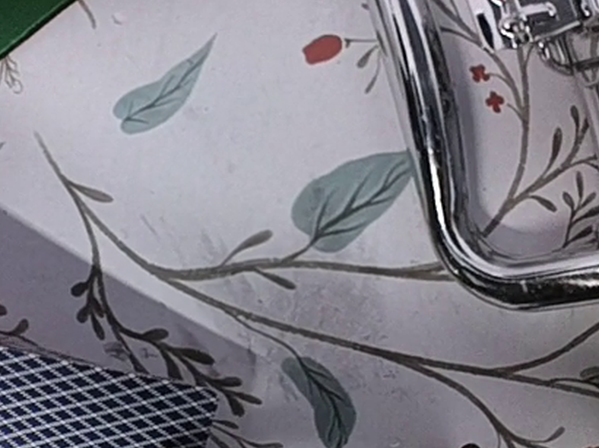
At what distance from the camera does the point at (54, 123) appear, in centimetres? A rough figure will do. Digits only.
10
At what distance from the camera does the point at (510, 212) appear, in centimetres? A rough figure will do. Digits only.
9
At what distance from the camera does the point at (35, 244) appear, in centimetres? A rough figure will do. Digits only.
10
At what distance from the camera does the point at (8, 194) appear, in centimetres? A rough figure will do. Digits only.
10
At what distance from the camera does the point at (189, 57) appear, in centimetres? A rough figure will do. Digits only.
10
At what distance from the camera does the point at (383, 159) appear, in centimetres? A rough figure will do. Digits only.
10
